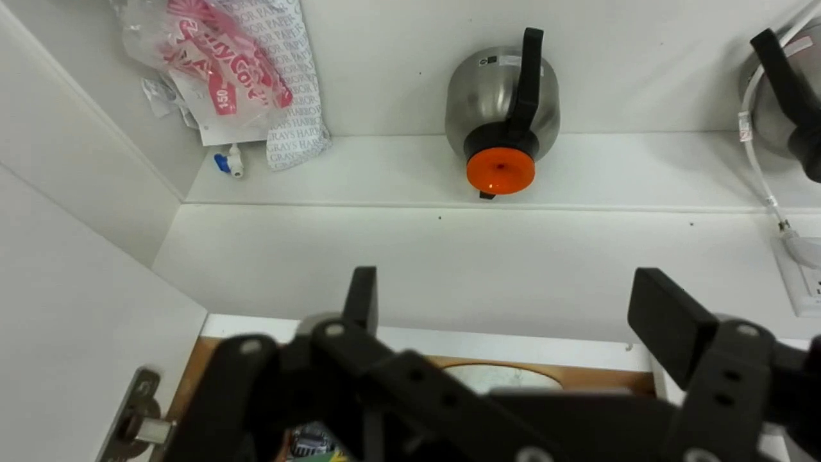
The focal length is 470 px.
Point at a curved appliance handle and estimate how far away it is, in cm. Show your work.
Pixel: (526, 103)
Endpoints: (518, 137), (538, 29)
Size in the image = √((538 − 518)² + (137 − 29)²) = 110 px
Physical size ≈ 13.5 cm
Distance from the camera = focal length × physical size / size in the image = 470 × 13.5 / 110 = 57.7 cm
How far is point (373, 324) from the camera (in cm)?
13.6
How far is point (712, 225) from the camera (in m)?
0.694
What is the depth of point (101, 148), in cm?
69.2
